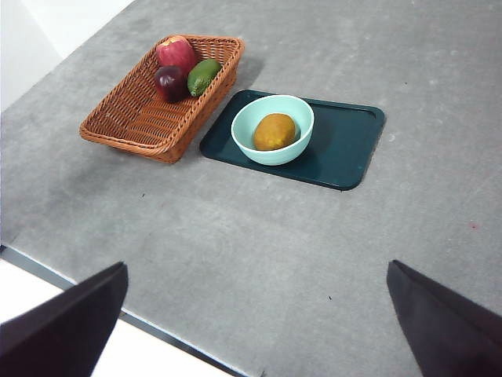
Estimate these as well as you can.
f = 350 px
Operator: From the camera's view, is the teal bowl located at x=297, y=146 to the left of my hand? True or false?
Robot: False.
Operator: What horizontal direction in the frame should the orange-brown fruit be shifted so that it lines up with the gripper?
Robot: Left.
Operator: How should the gripper move sideways to line up with the plate located at x=345, y=150: to the left or to the right?
Robot: Right.
